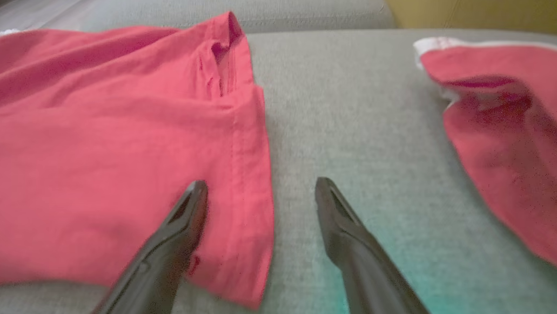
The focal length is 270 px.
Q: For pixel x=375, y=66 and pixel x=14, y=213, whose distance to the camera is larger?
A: pixel x=375, y=66
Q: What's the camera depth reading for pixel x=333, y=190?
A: 95 millimetres
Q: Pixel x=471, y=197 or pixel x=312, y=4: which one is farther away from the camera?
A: pixel x=312, y=4
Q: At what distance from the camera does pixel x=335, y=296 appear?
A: 86 millimetres
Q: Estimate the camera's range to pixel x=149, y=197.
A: 103 millimetres
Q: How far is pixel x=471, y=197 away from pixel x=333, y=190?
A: 63 millimetres
